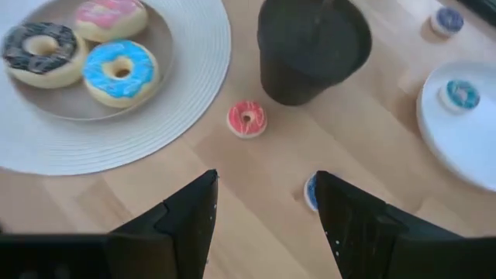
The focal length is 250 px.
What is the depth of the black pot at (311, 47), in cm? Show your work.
Actual span ≈ 11.3 cm
Edge pixels: (260, 53), (369, 53)
Apparent span = 369 - 260 = 109 px
Depth = focal length × actual span / apparent span = 250 × 11.3 / 109 = 25.9 cm
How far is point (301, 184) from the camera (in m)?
0.305
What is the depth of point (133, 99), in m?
0.294
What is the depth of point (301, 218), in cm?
29.1
